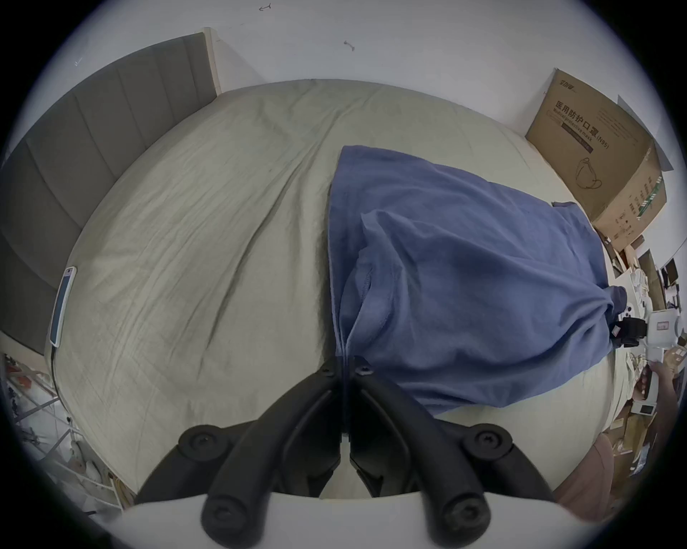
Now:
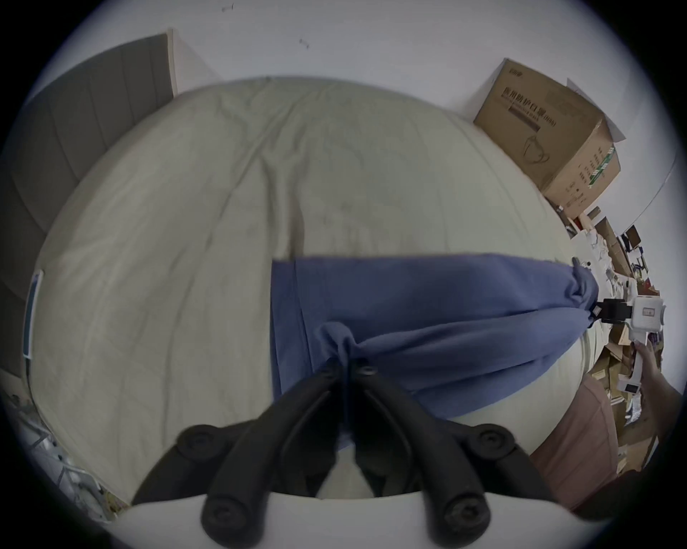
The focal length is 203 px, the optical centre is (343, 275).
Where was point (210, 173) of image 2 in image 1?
[246, 190]
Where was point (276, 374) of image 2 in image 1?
hidden
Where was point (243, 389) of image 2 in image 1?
hidden
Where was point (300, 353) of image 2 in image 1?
hidden
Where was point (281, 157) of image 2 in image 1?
[322, 176]
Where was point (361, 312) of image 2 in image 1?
hidden
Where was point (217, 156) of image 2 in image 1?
[254, 171]
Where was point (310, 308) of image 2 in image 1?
hidden
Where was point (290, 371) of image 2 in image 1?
hidden
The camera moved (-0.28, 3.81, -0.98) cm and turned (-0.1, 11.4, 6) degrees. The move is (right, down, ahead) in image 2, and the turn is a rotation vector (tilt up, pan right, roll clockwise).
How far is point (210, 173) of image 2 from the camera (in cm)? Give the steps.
In image 1: (246, 190)
Lens distortion: too large to triangulate
Depth ≈ 19.3 cm
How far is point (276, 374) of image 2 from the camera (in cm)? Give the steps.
In image 1: hidden, so can't triangulate
Depth ≈ 12.4 cm
